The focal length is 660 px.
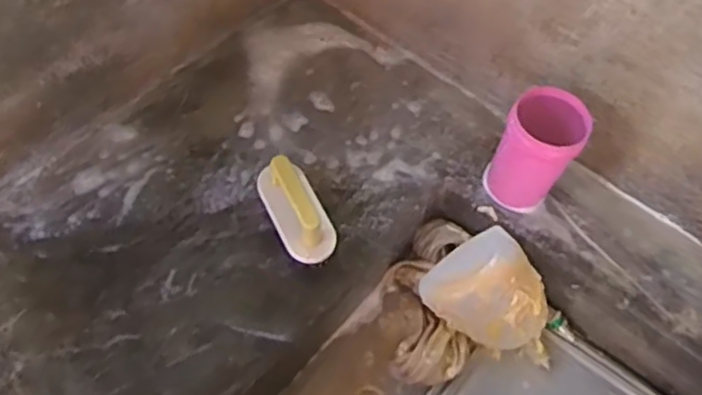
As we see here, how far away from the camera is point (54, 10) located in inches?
26.74

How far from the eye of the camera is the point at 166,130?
0.851 m

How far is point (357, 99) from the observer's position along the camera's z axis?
90.6cm

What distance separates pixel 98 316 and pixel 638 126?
0.643m

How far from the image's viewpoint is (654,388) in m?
0.837

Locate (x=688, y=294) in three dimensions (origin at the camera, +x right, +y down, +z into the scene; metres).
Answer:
(0.395, 0.113, 0.787)

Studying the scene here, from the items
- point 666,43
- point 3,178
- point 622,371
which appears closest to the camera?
point 666,43

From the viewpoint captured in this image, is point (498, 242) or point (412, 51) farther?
point (412, 51)

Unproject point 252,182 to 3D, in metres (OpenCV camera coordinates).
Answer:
(-0.122, -0.018, 0.822)

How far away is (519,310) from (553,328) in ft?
0.227

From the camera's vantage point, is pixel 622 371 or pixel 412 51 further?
pixel 412 51

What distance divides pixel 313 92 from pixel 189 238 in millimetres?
270

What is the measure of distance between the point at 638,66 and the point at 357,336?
0.457 metres

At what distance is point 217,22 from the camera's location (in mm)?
914

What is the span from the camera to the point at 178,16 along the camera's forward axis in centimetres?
84.5

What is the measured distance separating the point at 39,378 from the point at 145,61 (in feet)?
1.322

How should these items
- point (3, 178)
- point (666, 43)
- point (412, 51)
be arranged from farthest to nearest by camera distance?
1. point (412, 51)
2. point (3, 178)
3. point (666, 43)

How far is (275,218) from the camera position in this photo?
766mm

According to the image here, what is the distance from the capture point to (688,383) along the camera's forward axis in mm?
781

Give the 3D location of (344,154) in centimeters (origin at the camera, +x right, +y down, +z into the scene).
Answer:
(-0.8, -5.6, 85.4)

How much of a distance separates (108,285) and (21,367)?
0.119 metres

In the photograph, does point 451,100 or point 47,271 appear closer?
point 47,271

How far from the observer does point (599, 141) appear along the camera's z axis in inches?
32.27
